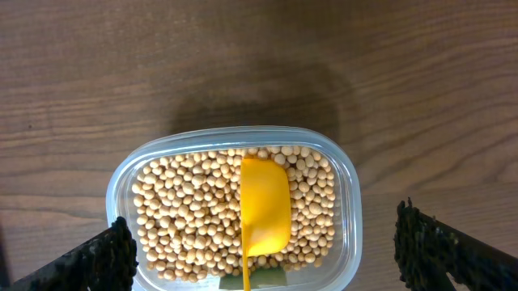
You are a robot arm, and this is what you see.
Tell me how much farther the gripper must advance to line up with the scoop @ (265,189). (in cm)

6.7 centimetres in the pointing direction.

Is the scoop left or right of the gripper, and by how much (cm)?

I'd say 0.5 centimetres to the right.

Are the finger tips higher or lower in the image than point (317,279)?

In the image, the finger tips appear higher than point (317,279).

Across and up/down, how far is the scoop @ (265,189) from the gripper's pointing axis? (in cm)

It's 0.5 centimetres to the right and 2.4 centimetres down.

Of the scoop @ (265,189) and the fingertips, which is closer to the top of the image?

The scoop @ (265,189) is nearer the top of the image than the fingertips.

